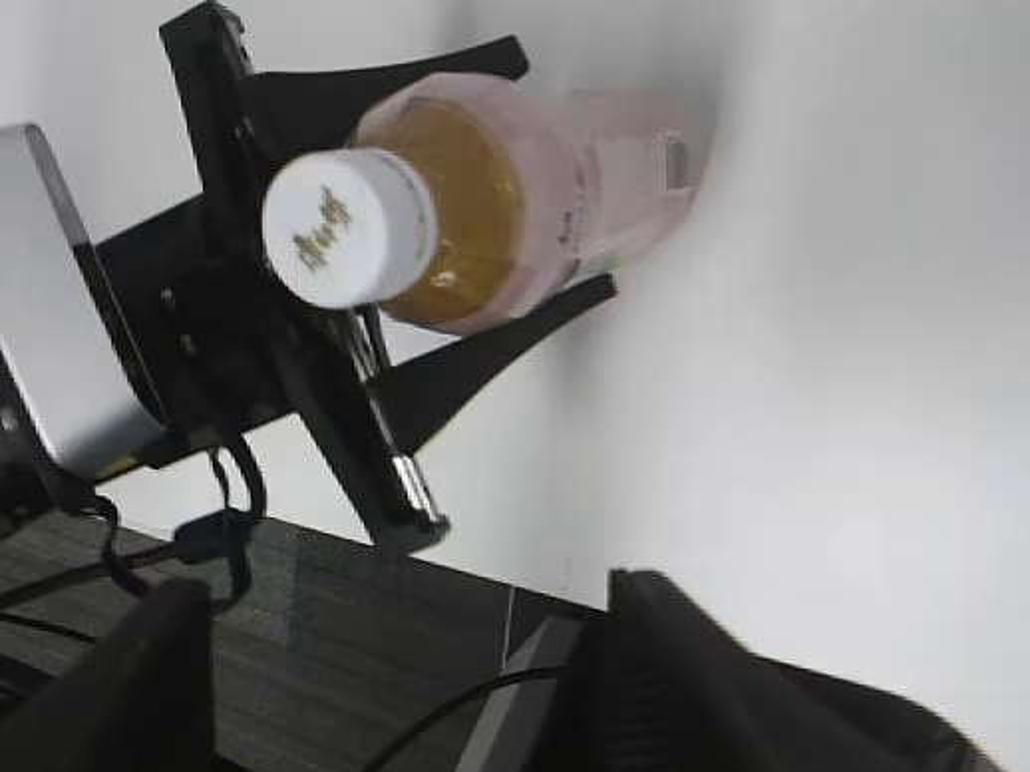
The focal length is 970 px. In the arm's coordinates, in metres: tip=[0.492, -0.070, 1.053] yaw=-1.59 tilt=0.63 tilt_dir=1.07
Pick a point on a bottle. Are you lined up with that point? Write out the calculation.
Bottle: at (478, 193)
Where the gripper would land if lowered straight down: (812, 415)
Gap right in the picture ~ -0.037 m
Gap up in the picture ~ 0.064 m
Picture right, in the arm's axes = (cos(yaw), sin(yaw)) = (cos(-1.59), sin(-1.59)) = (-0.019, -1.000)
Picture up, in the arm's axes = (-sin(yaw), cos(yaw)) = (1.000, -0.019)
Move = gap right * picture right + gap up * picture up = -0.037 * (-0.019, -1.000) + 0.064 * (1.000, -0.019) = (0.065, 0.036) m
Target = tip + move = (0.492, -0.070) + (0.065, 0.036) = (0.557, -0.034) m
Distance to move = sqrt(0.065**2 + 0.036**2) = 0.074 m
Lined up (within 0.02 m)? 0.074 >= 0.02, so no
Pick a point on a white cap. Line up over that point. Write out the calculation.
White cap: at (348, 213)
Where the gripper would land if lowered straight down: (812, 415)
Gap right in the picture ~ -0.045 m
Gap up in the picture ~ 0.058 m
Picture right, in the arm's axes = (cos(yaw), sin(yaw)) = (cos(-1.59), sin(-1.59)) = (-0.019, -1.000)
Picture up, in the arm's axes = (-sin(yaw), cos(yaw)) = (1.000, -0.019)
Move = gap right * picture right + gap up * picture up = -0.045 * (-0.019, -1.000) + 0.058 * (1.000, -0.019) = (0.059, 0.044) m
Target = tip + move = (0.492, -0.070) + (0.059, 0.044) = (0.551, -0.026) m
Distance to move = sqrt(0.059**2 + 0.044**2) = 0.074 m
Lined up before the move (within 0.02 m)? 0.074 >= 0.02, so no
